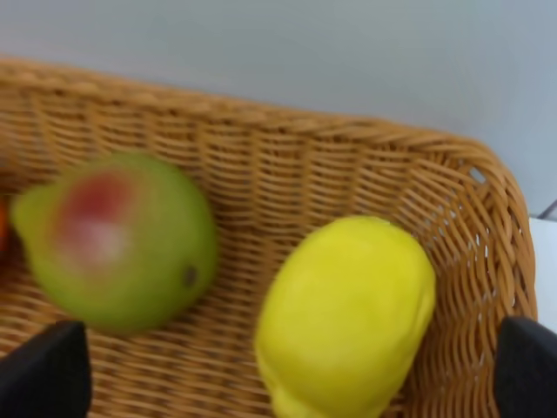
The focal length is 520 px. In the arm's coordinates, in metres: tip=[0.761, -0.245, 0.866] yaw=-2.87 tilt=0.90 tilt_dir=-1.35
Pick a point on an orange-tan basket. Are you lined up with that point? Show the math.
Orange-tan basket: at (279, 171)
Where the gripper would land, going straight down: (276, 404)
Offset right in the image ≈ 0.003 m
Offset up in the image ≈ 0.099 m
Image right, in the arm's axes = (cos(yaw), sin(yaw)) = (cos(-2.87), sin(-2.87)) = (-0.963, -0.268)
Image up, in the arm's axes = (-sin(yaw), cos(yaw)) = (0.268, -0.963)
Move = offset right * image right + offset up * image up = 0.003 * (-0.963, -0.268) + 0.099 * (0.268, -0.963) = (0.024, -0.096) m
New position = tip + move = (0.761, -0.245) + (0.024, -0.096) = (0.785, -0.341) m
Length of the move = sqrt(0.024^2 + (-0.096)^2) = 0.099 m
Lined up (within 0.02 m)? 0.099 >= 0.02, so no
